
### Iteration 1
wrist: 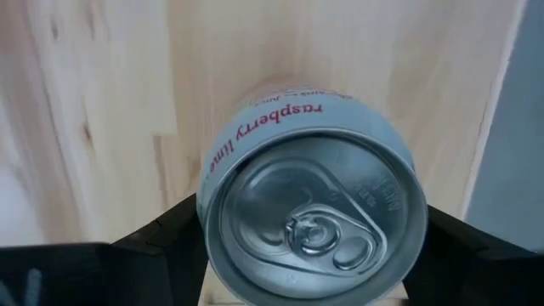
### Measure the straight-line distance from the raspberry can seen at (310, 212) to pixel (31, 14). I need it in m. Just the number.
0.245


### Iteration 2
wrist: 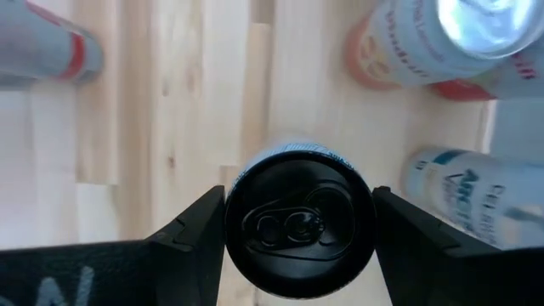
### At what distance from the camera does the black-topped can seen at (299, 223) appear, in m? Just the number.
0.093


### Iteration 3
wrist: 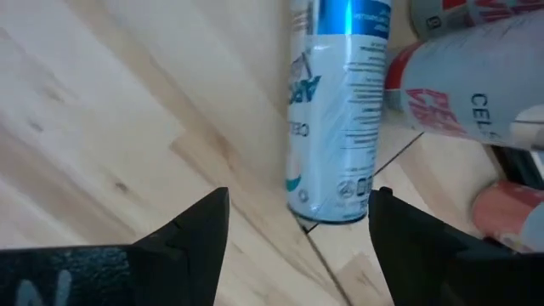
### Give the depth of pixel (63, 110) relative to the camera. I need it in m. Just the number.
0.206

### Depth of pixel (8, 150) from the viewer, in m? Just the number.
0.205

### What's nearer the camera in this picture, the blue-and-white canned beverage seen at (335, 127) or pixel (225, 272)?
blue-and-white canned beverage seen at (335, 127)

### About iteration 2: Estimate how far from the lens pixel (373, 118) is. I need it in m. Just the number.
0.245

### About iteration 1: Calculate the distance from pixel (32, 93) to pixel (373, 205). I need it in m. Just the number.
0.258

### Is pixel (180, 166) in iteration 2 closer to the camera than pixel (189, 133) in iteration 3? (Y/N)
N

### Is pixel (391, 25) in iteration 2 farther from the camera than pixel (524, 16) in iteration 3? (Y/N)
Y

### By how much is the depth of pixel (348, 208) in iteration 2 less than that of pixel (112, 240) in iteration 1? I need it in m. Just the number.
0.159

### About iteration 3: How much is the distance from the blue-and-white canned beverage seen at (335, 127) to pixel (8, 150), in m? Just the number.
0.239

